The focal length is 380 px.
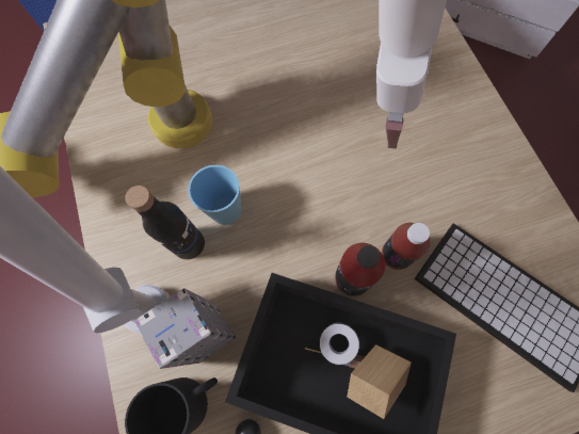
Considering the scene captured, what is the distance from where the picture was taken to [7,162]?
1.832 feet

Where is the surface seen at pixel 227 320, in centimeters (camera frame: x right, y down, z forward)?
(-10.7, 17.9, 66.0)

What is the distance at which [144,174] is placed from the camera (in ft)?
2.485

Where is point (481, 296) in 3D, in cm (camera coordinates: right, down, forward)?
(33.1, 13.8, 64.2)

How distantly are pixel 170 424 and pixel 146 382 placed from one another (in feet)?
0.256

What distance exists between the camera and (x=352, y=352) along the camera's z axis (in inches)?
23.33

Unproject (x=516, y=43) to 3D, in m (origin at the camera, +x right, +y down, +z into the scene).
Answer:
(0.863, -0.660, 1.424)

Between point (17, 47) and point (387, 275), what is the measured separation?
190.0cm

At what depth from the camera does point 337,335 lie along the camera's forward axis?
64.3cm

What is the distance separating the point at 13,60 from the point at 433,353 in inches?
78.41

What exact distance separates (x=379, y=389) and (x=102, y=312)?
14.98 inches

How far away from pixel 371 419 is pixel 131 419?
14.13 inches

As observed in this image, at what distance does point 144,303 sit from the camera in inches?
22.99

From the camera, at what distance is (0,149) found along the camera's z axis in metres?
0.566

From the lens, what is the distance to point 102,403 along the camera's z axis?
122.1 cm

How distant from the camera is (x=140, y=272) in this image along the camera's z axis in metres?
0.693

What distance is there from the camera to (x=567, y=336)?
616 millimetres

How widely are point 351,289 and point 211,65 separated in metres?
0.571

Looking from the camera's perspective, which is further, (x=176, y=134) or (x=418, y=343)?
(x=176, y=134)
